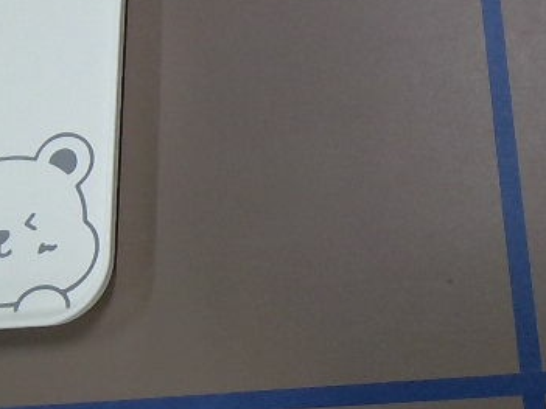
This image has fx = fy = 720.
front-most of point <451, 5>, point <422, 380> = point <422, 380>
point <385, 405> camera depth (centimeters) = 33.0
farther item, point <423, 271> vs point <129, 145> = point <129, 145>
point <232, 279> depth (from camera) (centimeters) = 36.9
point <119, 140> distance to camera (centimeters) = 40.6
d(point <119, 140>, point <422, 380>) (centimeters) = 20.8
